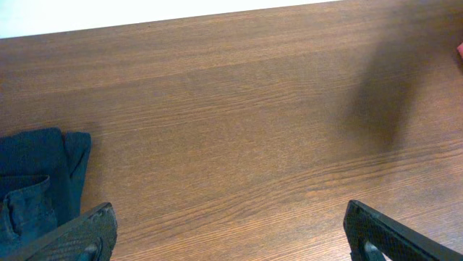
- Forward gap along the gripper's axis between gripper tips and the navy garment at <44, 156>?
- 20.5 cm more.
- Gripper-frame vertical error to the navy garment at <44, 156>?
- Go 10.3 cm down.
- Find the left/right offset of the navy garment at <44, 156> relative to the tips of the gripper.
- 26.3 cm to the left.
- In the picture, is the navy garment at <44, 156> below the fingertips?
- No.
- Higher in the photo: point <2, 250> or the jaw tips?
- The jaw tips are higher in the photo.
